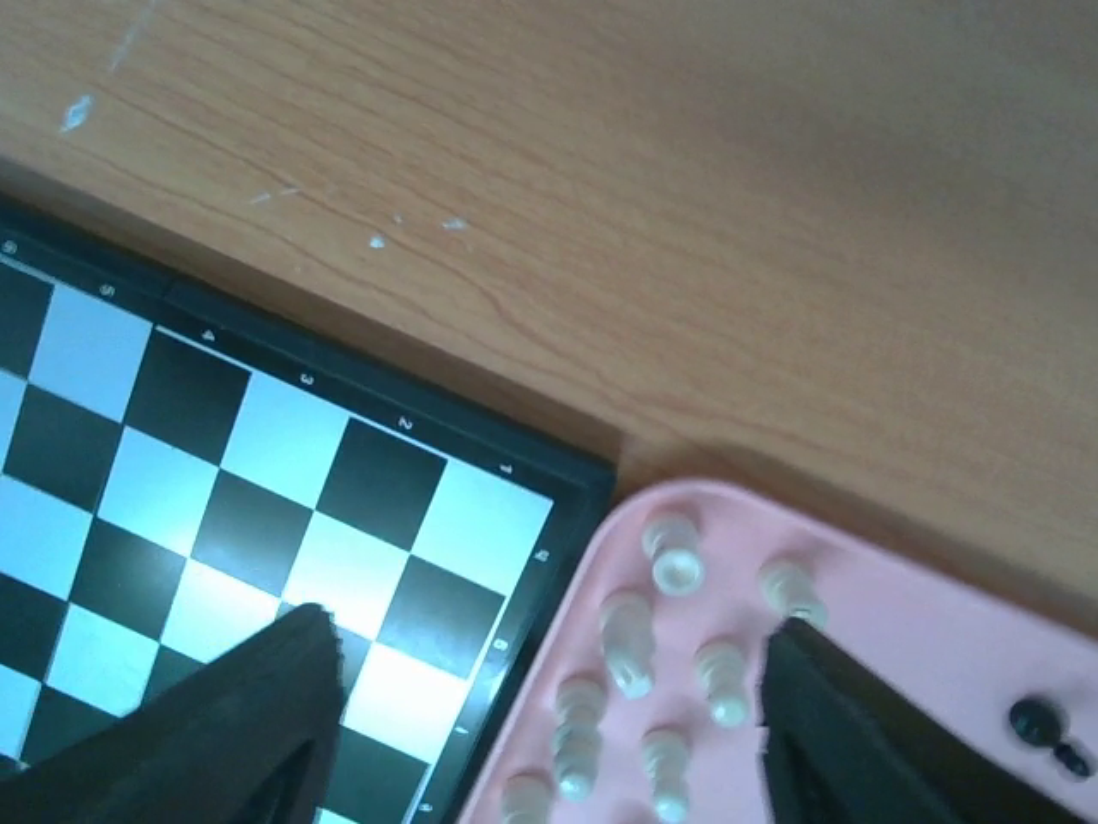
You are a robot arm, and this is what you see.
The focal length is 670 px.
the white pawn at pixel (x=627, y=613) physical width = 0.6 in.
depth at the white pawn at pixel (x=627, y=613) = 7.9 in.
